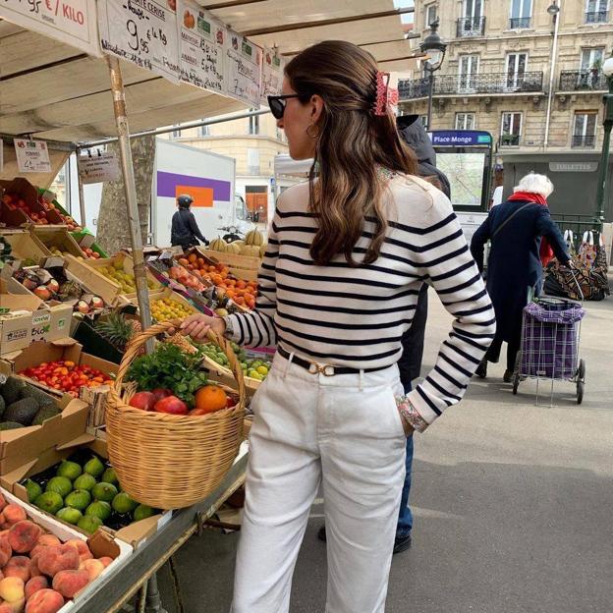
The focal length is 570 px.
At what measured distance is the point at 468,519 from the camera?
11.3ft

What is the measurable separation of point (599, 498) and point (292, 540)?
285cm

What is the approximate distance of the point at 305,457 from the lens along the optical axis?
1.63 meters

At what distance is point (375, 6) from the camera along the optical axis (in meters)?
3.64

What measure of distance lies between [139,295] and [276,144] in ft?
125

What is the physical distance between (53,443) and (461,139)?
15.3 m

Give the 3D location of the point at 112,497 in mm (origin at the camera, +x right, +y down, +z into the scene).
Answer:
(-771, 760, 2279)

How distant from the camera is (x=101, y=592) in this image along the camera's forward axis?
1.76 m

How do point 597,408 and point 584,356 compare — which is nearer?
point 597,408

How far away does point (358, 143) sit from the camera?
4.99 feet

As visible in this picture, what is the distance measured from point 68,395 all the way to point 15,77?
2.66 meters

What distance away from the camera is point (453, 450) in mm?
4445

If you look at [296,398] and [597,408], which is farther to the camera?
[597,408]

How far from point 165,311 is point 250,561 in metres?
2.83

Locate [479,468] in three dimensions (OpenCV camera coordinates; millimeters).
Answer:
(1247, 1163, 4125)

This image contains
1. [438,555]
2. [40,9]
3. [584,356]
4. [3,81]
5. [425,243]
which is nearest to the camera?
[425,243]

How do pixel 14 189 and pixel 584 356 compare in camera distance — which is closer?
pixel 14 189

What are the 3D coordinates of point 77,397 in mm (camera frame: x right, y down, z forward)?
(-1077, 427, 2691)

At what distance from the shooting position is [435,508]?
3578 mm

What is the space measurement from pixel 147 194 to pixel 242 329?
707 centimetres

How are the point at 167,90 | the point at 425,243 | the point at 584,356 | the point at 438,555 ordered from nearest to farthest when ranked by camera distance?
the point at 425,243 < the point at 438,555 < the point at 167,90 < the point at 584,356

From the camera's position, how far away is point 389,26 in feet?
13.1

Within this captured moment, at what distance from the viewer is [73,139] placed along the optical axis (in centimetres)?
613
